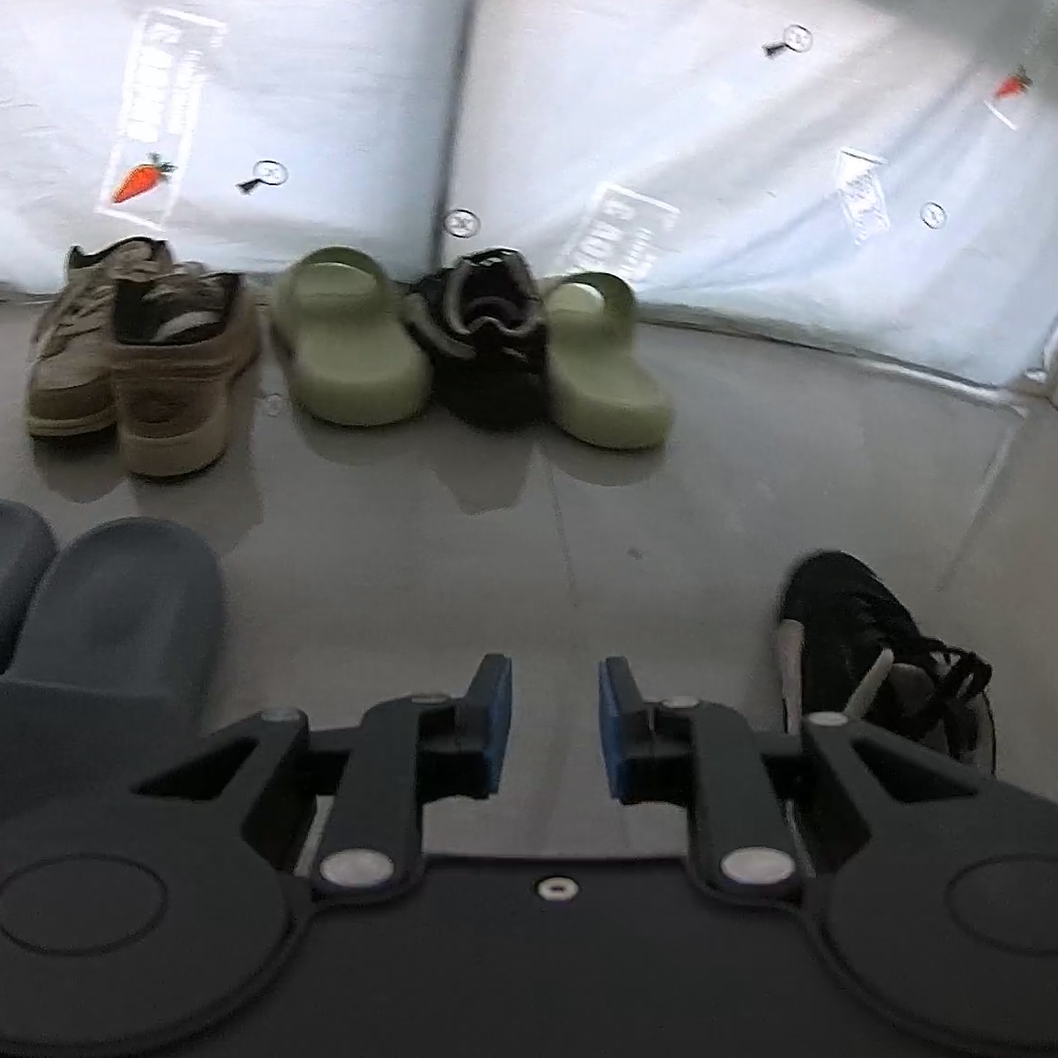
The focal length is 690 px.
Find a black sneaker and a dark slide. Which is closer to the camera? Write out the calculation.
Black sneaker: pixel (473, 314), depth ≈ 49.3 cm
Dark slide: pixel (116, 654), depth ≈ 24.6 cm
Depths: 24.6 < 49.3
Closer: dark slide
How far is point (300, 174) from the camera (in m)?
0.559
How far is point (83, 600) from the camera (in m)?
0.261
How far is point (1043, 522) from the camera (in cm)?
54.3
